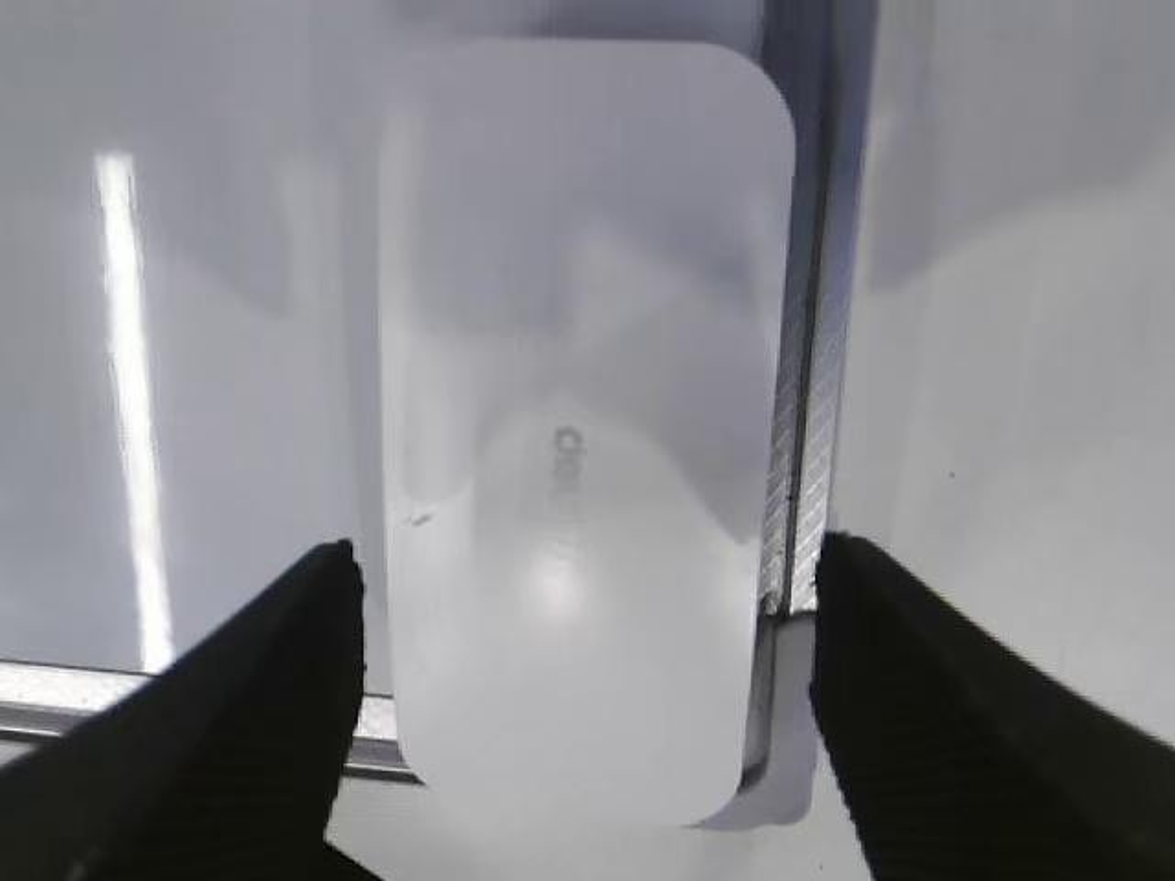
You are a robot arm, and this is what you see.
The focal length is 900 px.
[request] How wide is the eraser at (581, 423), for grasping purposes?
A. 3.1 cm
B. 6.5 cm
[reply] B
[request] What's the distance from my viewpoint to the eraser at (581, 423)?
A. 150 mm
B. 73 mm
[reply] A
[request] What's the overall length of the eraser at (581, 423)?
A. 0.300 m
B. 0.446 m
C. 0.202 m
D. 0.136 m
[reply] D
